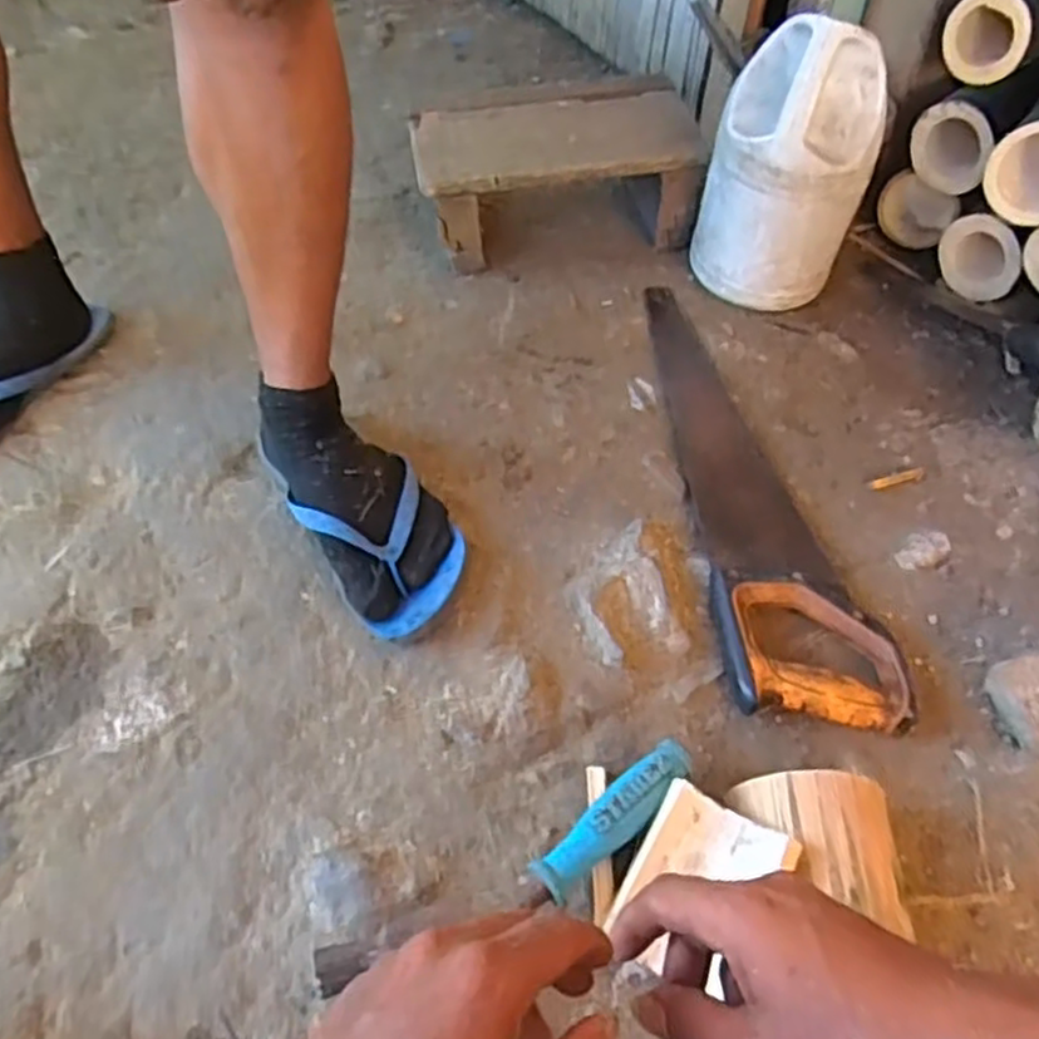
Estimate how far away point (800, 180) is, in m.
0.81
